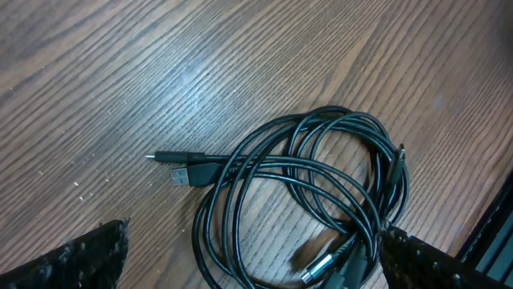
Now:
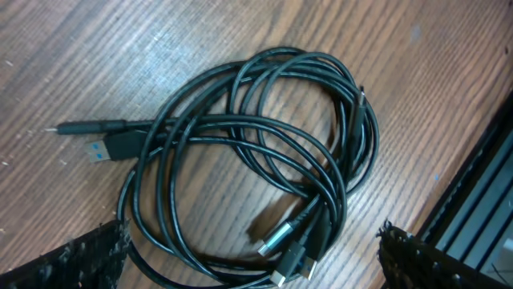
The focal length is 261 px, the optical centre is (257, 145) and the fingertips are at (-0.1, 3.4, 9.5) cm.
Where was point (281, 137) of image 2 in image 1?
[328, 178]
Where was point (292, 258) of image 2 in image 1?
[333, 287]
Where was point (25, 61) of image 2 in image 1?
[136, 101]
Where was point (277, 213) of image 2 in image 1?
[318, 245]
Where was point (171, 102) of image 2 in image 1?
[244, 143]
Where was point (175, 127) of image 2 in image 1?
[245, 163]
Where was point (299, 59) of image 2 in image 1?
[347, 117]
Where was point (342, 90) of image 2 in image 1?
[379, 143]
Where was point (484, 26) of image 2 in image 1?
[496, 99]
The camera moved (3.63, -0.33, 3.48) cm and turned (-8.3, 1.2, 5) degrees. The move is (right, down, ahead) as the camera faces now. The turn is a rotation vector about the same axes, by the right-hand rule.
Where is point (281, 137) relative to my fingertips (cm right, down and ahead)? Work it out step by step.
Same point in image 1: (328, 178)
Lens distortion: small
Corrected for the turn = (328, 178) rotated by (8.3, -1.2, -5) degrees = (323, 134)
Shift in x = 323 − 281 = 42 px
Pixels from centre = 323 − 257 = 66 px
Depth = (focal length × move right − pixels from centre × move ahead) / shift = (261 × 3.63 − 66 × 3.48) / 42 = (947.43 − 229.68) / 42 = 717.75 / 42 = 17.1 cm
Right of the camera = (x − centre x) × depth / focal length = (281 − 257) × 17.1 / 261 = 1.6 cm
Down from the camera = (y − centre y) × depth / focal length = (137 − 145) × 17.1 / 261 = -0.5 cm
From the fingertips = (right, down, depth) − fingertips = (1.6, -0.5, 17.1) − (-0.1, 3.4, 9.5) = (1.7, -3.9, 7.6) cm
Would closing now pinch that exact spot? no
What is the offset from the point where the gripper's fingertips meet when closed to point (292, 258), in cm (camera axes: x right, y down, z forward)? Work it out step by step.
Same point in image 1: (333, 287)
Lens distortion: small
Corrected for the turn = (333, 287) rotated by (8.3, -1.2, -5) degrees = (332, 234)
Shift in x = 332 − 292 = 40 px
Pixels from centre = 332 − 257 = 75 px
Depth = (focal length × move right − pixels from centre × move ahead) / shift = (261 × 3.63 − 75 × 3.48) / 40 = (947.43 − 261) / 40 = 686.43 / 40 = 17.2 cm
Right of the camera = (x − centre x) × depth / focal length = (292 − 257) × 17.2 / 261 = 2.3 cm
Down from the camera = (y − centre y) × depth / focal length = (258 − 145) × 17.2 / 261 = 7.4 cm
From the fingertips = (right, down, depth) − fingertips = (2.3, 7.4, 17.2) − (-0.1, 3.4, 9.5) = (2.4, 4.0, 7.7) cm
Would closing now pinch that exact spot? no
